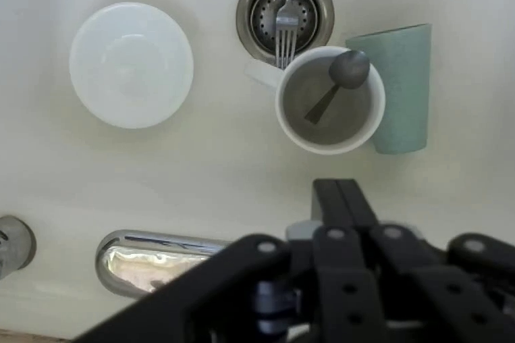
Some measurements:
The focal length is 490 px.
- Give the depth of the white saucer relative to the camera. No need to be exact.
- about 562 millimeters
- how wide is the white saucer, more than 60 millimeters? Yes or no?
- yes
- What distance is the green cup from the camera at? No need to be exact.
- about 494 millimeters
